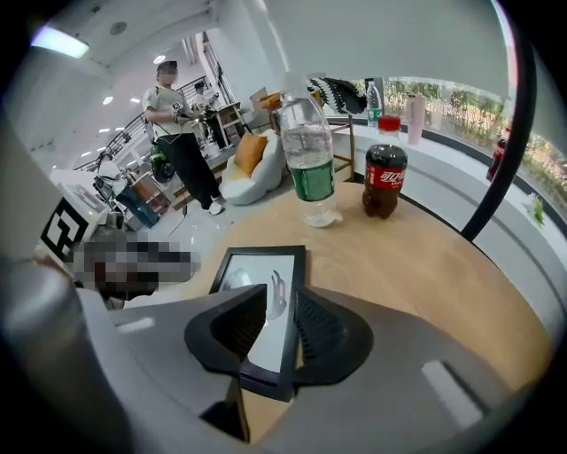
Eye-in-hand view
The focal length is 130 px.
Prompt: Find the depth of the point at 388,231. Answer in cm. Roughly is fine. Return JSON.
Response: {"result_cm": 19}

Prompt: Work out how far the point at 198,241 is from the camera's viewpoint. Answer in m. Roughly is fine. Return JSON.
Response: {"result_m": 1.14}

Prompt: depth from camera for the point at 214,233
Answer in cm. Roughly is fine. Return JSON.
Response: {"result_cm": 114}

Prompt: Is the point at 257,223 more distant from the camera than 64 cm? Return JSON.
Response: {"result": false}

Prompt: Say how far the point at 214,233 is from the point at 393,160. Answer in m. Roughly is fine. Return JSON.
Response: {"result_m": 1.27}

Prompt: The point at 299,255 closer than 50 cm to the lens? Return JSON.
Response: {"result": true}

